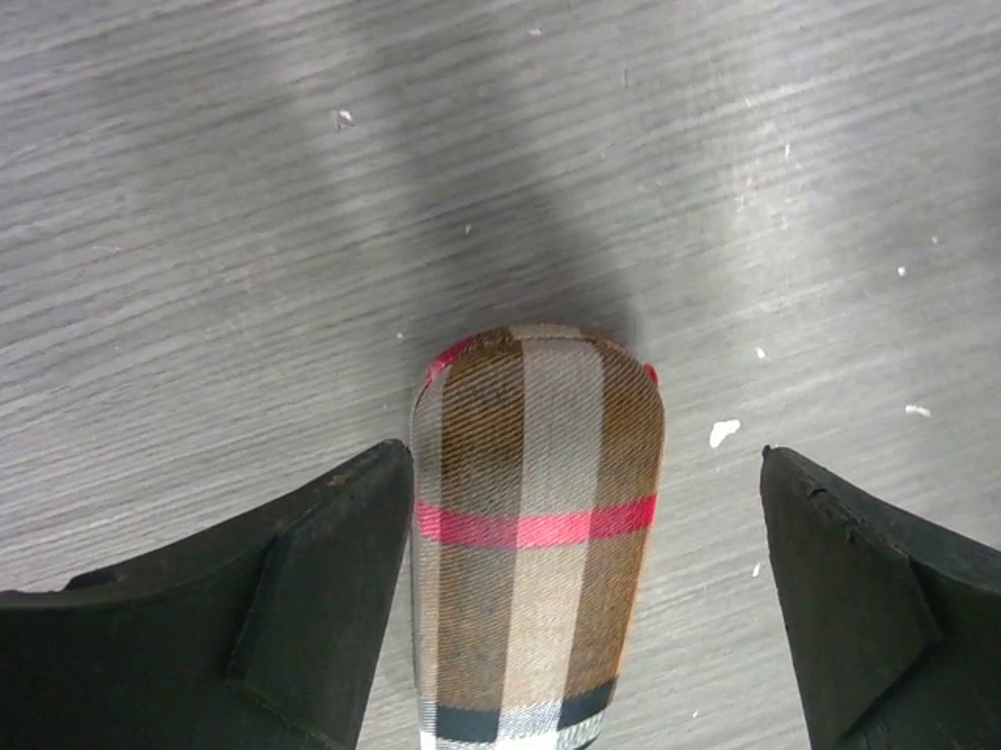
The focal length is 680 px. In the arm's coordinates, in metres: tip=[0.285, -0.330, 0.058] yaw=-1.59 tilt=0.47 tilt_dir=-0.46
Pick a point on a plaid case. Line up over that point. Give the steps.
Plaid case: at (538, 413)
Spot straight below the gripper: (580, 450)
Gap right in the image ≈ -0.009 m
Gap up in the image ≈ 0.010 m
Image right, in the arm's axes = (cos(yaw), sin(yaw)) = (cos(-1.59), sin(-1.59)) = (-0.019, -1.000)
Image up, in the arm's axes = (-sin(yaw), cos(yaw)) = (1.000, -0.019)
Move = gap right × image right + gap up × image up = -0.009 × (-0.019, -1.000) + 0.010 × (1.000, -0.019) = (0.010, 0.009) m
Target = tip + move = (0.285, -0.330) + (0.010, 0.009) = (0.295, -0.321) m
Length of the move = √(0.010² + 0.009²) = 0.013 m
Lined up before the move (within 0.02 m)? 0.013 < 0.02, so yes
